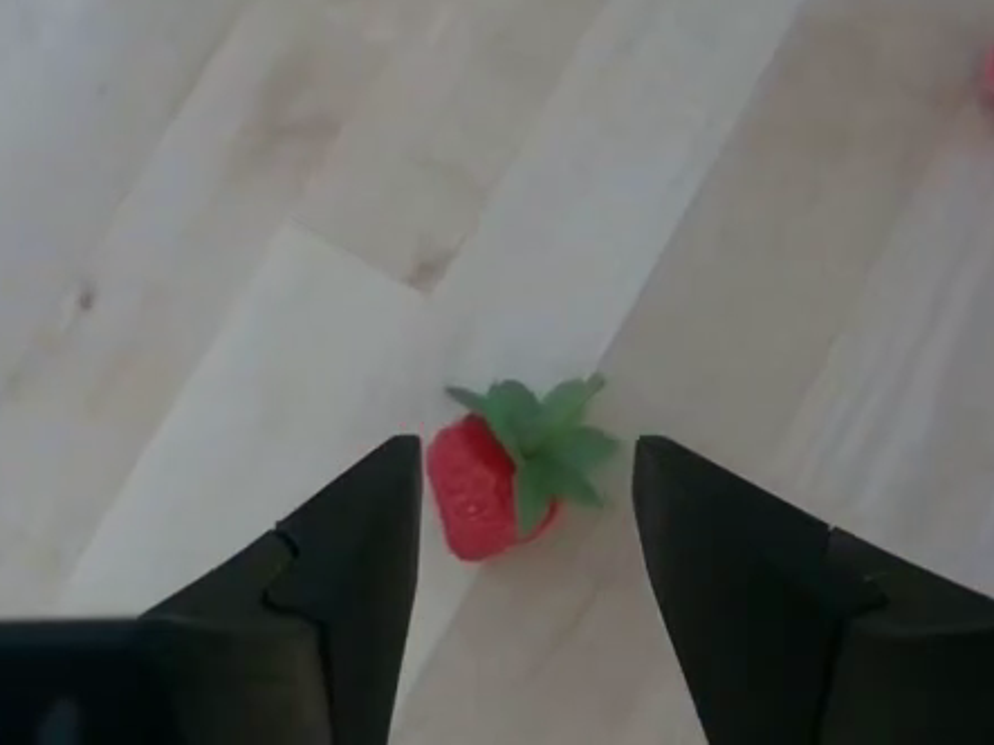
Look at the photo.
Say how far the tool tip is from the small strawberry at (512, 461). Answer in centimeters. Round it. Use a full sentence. The gap between the jaw tips and the small strawberry at (512, 461) is about 4 cm.
